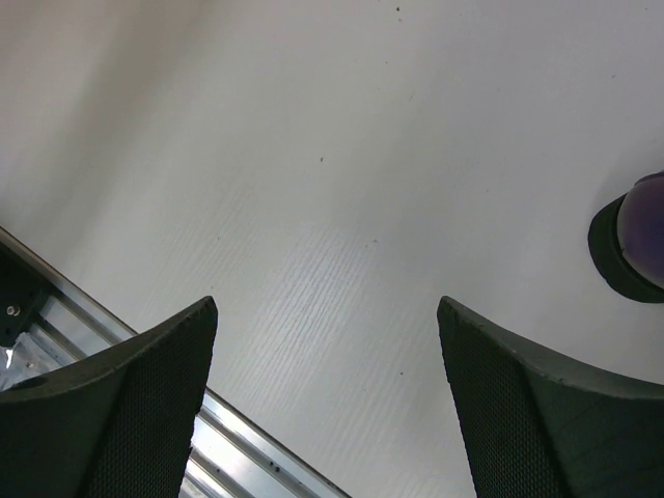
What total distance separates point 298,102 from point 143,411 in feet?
1.01

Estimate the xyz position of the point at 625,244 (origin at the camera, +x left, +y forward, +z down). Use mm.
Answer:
(-168, 228, -3)

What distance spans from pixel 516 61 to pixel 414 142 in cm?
9.8

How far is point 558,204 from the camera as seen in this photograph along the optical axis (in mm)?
282

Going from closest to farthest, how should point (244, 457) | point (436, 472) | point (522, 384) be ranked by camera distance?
point (522, 384) → point (436, 472) → point (244, 457)

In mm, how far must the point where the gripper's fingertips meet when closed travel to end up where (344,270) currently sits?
163

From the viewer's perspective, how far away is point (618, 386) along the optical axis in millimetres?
68

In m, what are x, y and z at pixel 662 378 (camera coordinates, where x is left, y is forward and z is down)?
(-0.207, 0.250, 0.080)

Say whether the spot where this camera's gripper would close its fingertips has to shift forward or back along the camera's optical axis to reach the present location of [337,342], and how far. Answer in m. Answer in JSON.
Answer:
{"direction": "forward", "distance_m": 0.154}

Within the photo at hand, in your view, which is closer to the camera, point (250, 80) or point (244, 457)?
point (244, 457)

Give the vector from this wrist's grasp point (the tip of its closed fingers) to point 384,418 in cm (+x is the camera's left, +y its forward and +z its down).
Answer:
(-4.0, 13.6, 9.8)

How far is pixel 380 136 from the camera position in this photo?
1.065 ft

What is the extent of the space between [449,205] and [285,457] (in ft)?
0.73

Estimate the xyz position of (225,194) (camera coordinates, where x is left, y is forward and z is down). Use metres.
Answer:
(0.090, 0.350, -0.048)

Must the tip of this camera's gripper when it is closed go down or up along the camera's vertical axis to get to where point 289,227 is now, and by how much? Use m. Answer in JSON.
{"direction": "up", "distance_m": 0.039}

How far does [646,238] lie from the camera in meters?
0.21

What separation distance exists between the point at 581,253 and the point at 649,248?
2.46 inches

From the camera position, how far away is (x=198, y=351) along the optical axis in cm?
12.9

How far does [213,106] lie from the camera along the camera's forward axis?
37.1 cm

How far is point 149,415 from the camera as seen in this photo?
3.73 inches

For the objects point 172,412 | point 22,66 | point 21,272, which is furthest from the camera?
point 22,66

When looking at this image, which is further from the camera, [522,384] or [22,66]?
[22,66]

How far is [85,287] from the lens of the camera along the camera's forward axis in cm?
37.0

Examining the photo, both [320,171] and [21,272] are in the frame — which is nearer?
[320,171]

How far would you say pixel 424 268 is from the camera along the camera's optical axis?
297 millimetres

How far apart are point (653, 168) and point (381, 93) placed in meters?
0.20

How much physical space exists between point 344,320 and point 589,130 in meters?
0.22
